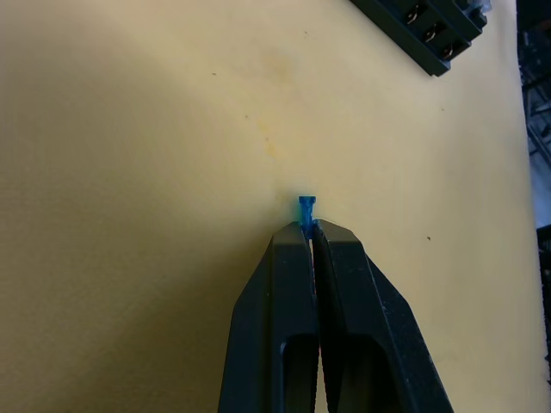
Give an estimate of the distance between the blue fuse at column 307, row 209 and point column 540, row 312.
15.5 centimetres
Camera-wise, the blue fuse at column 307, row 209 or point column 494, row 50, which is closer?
the blue fuse at column 307, row 209
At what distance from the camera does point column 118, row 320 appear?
7.1 centimetres
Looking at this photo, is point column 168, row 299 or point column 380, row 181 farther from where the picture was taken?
point column 380, row 181
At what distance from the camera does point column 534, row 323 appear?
16.4 centimetres
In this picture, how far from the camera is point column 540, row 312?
17.1 centimetres
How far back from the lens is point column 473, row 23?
16.2 centimetres
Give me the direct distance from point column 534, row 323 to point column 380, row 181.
11.6 centimetres
